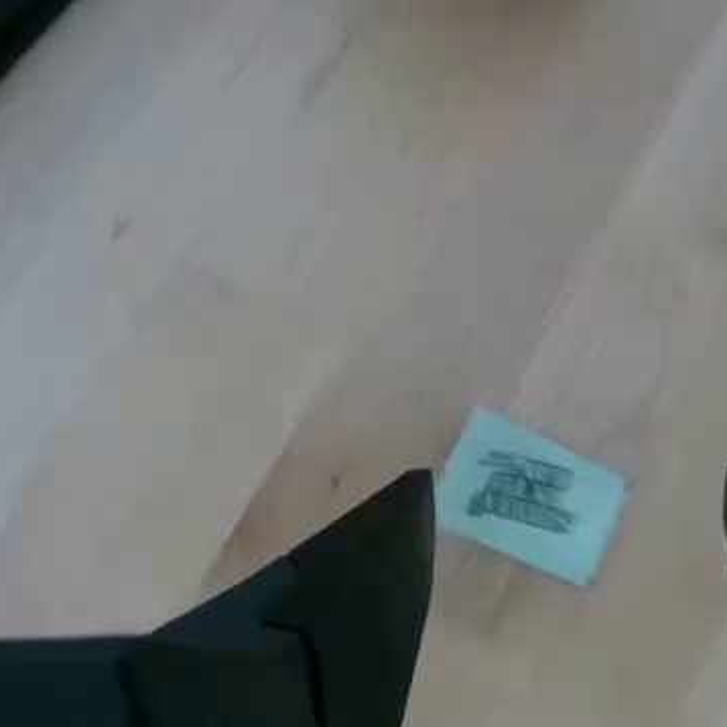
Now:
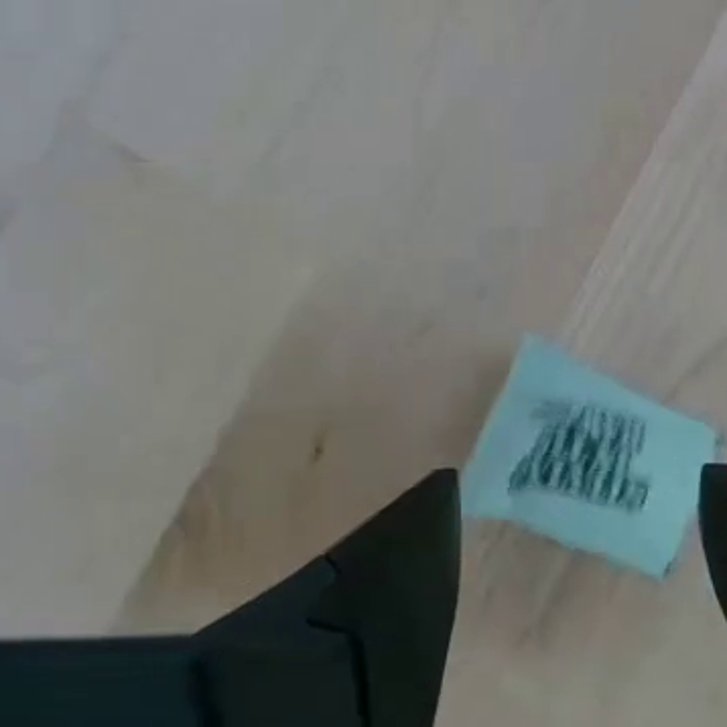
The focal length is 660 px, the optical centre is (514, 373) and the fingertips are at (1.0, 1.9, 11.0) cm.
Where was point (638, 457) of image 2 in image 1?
[566, 496]
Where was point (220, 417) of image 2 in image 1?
[268, 459]
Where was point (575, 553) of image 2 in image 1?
[520, 565]
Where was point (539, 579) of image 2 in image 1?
[492, 584]
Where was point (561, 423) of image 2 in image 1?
[507, 470]
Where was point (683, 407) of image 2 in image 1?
[600, 460]
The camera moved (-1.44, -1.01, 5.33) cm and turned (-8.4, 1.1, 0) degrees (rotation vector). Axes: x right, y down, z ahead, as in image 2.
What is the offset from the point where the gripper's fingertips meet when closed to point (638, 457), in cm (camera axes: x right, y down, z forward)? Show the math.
In image 1: (566, 496)
Lens distortion: small
With the camera's turn undone = (566, 496) rotated by (8.4, -1.1, 0) degrees = (553, 398)
Disparity in x = 553 - 638 = -85 px
Pixels from centre = 553 - 514 = 39 px
Depth = (focal length * move right - pixels from centre * move ahead) / disparity = (660 * (-1.44) - 39 * 5.33) / (-85) = (-950.4 - 207.87) / (-85) = -1158.27 / (-85) = 13.6 cm
Right of the camera = (x - centre x) * depth / focal length = (638 - 514) * 13.6 / 660 = 2.6 cm
Down from the camera = (y - centre y) * depth / focal length = (457 - 373) * 13.6 / 660 = 1.7 cm
From the fingertips = (right, down, depth) - fingertips = (2.6, 1.7, 13.6) - (1.0, 1.9, 11.0) = (1.6, -0.2, 2.6) cm
Would closing now pinch that exact spot? no
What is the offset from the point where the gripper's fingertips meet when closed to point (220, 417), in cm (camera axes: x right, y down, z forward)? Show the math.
In image 1: (268, 459)
Lens distortion: small
With the camera's turn undone = (268, 459) rotated by (8.4, -1.1, 0) degrees = (256, 362)
Disparity in y = 362 - 417 = -55 px
Pixels from centre = 362 - 373 = -11 px
Depth = (focal length * move down - pixels from centre * move ahead) / disparity = (660 * (-1.01) - (-11) * 5.33) / (-55) = (-666.6 - (-58.63)) / (-55) = -607.97 / (-55) = 11.1 cm
Right of the camera = (x - centre x) * depth / focal length = (220 - 514) * 11.1 / 660 = -4.9 cm
Down from the camera = (y - centre y) * depth / focal length = (417 - 373) * 11.1 / 660 = 0.7 cm
From the fingertips = (right, down, depth) - fingertips = (-4.9, 0.7, 11.1) - (1.0, 1.9, 11.0) = (-5.9, -1.2, 0.1) cm
Would closing now pinch that exact spot? no
